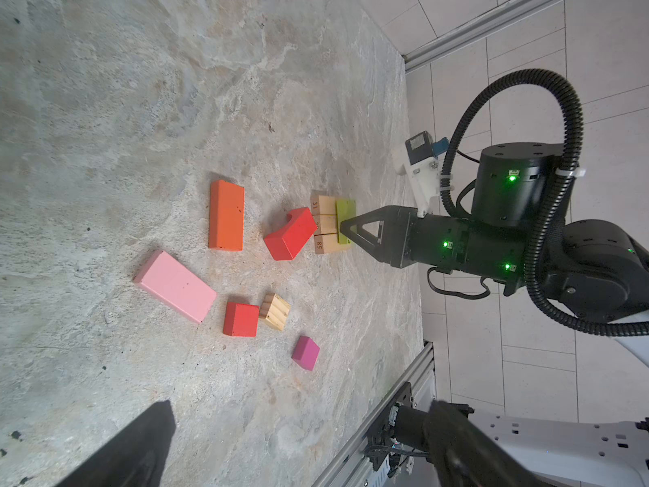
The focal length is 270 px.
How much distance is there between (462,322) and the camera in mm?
772

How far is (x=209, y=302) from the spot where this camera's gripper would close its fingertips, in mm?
166

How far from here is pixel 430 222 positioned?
1.078 feet

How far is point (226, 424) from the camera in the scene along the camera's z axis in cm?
24.9

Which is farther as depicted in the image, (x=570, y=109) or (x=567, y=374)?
(x=567, y=374)

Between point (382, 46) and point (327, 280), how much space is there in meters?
0.52

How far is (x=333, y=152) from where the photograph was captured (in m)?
0.44

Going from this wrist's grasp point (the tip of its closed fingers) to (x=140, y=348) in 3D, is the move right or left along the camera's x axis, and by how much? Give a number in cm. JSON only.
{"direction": "left", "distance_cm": 13.3}

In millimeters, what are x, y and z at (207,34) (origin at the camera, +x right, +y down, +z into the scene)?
(-115, -189, 266)

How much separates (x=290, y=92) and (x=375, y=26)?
0.37 metres

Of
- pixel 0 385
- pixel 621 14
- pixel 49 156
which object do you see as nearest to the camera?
pixel 0 385

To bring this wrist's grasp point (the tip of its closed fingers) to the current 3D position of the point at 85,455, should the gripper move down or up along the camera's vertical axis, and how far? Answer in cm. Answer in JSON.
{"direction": "down", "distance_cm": 7.7}

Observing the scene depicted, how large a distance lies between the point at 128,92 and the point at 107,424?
0.755 feet

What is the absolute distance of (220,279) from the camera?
0.842 feet

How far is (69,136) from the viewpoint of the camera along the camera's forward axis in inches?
6.73

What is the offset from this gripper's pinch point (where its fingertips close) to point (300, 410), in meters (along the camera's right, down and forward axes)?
(-0.022, 0.145, 0.246)

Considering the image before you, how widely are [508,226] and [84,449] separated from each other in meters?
0.38

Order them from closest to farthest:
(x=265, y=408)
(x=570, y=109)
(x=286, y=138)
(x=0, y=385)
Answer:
1. (x=0, y=385)
2. (x=570, y=109)
3. (x=265, y=408)
4. (x=286, y=138)

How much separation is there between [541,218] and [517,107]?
0.58 m

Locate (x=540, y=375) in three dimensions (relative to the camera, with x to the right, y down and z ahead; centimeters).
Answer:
(52.0, 30.1, 69.4)

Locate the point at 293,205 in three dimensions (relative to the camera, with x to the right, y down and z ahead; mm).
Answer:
(-43, -44, 352)

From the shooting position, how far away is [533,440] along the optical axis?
0.39m

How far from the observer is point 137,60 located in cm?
21.0

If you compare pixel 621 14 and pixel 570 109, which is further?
pixel 621 14

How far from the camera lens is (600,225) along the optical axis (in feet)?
0.92

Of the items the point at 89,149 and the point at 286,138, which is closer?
the point at 89,149

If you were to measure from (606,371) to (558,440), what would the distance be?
1.280 ft
